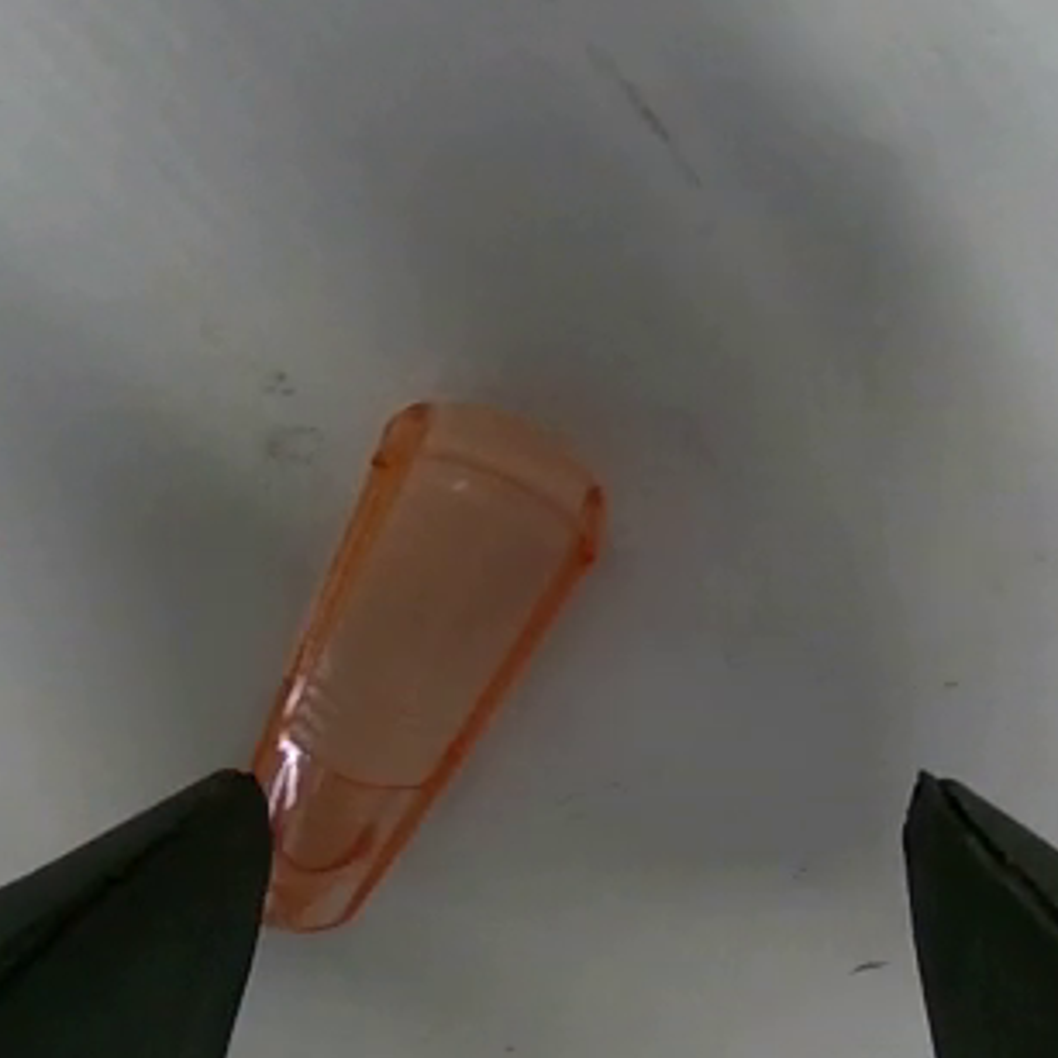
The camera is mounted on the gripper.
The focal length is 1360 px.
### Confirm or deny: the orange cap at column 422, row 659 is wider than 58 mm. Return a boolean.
False

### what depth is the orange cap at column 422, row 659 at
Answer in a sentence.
The z-distance from the camera to the orange cap at column 422, row 659 is 16.1 cm.

